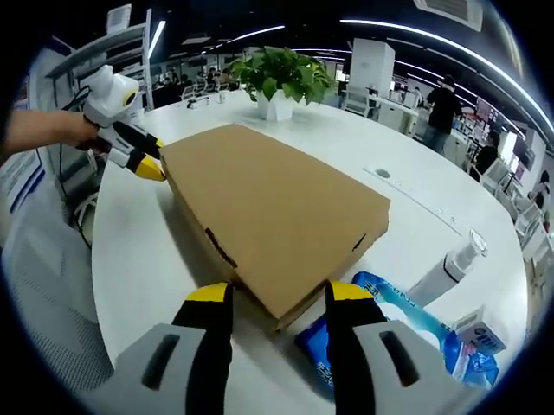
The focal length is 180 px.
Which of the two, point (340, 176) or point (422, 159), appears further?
point (422, 159)

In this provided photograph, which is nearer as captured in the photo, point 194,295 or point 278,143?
point 194,295

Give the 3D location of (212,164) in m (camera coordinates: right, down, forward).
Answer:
(-0.074, -0.045, 0.195)

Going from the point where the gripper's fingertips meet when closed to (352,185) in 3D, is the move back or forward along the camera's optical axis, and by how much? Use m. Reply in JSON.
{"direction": "forward", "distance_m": 0.041}

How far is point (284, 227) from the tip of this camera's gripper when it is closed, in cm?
3.9

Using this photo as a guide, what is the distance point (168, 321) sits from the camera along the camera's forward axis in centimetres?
13.8

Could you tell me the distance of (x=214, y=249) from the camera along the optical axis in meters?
0.122

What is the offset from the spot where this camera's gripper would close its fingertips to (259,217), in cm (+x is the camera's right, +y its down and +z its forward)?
(-2.5, -4.6, 0.8)

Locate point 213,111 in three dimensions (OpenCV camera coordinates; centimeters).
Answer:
(-32.8, -47.6, 80.0)

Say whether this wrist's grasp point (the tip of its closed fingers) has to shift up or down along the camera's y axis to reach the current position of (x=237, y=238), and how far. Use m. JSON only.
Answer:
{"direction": "up", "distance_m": 0.032}

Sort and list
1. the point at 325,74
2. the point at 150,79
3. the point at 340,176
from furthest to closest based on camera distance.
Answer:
the point at 150,79
the point at 325,74
the point at 340,176

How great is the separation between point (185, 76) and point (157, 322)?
22.123 feet

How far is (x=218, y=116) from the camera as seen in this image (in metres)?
0.709

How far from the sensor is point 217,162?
199 millimetres

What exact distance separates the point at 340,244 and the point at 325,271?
0.025 meters

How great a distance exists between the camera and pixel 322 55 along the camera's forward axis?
4465 millimetres

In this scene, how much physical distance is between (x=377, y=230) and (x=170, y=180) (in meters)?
0.236

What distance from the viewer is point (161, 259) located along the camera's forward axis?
194mm

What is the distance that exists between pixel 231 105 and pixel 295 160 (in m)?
0.893

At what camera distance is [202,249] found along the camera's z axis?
213 millimetres

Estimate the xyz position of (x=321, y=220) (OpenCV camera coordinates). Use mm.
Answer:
(33, 12, 133)

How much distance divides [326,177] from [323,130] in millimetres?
484

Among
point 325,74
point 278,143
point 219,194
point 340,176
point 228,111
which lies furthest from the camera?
point 228,111

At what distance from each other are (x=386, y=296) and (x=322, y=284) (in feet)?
0.304

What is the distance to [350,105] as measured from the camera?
108.49 inches

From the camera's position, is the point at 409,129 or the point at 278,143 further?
the point at 409,129

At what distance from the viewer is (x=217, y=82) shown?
4671 mm
